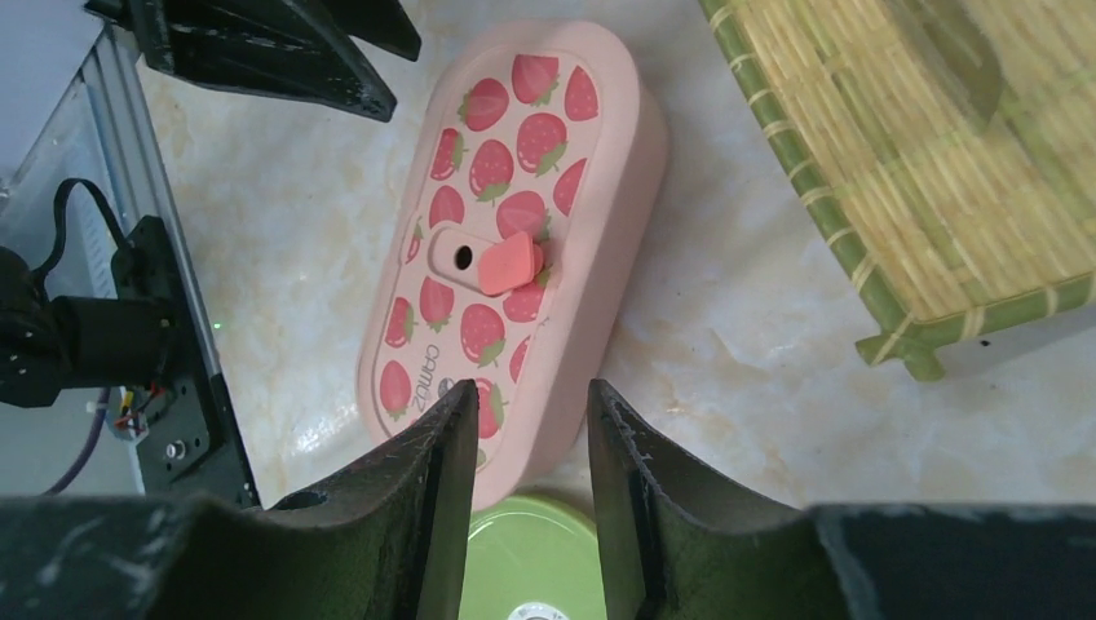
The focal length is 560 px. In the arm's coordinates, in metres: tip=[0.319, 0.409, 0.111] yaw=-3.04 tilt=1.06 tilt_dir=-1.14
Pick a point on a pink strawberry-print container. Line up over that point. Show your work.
Pink strawberry-print container: at (538, 162)
Spot straight below the gripper: (650, 384)
Offset right in the picture ≈ -0.022 m
Offset up in the picture ≈ 0.080 m
Picture right, in the arm's axes = (cos(yaw), sin(yaw)) = (cos(-3.04), sin(-3.04)) = (-0.995, -0.101)
Picture up, in the arm's axes = (-sin(yaw), cos(yaw)) = (0.101, -0.995)
Move = offset right × picture right + offset up × picture up = -0.022 × (-0.995, -0.101) + 0.080 × (0.101, -0.995) = (0.030, -0.077) m
New position = tip + move = (0.319, 0.409) + (0.030, -0.077) = (0.349, 0.332) m
Distance to move = √(0.030² + (-0.077)²) = 0.083 m
Lined up before the move (within 0.02 m)? 0.083 ≥ 0.02, so no
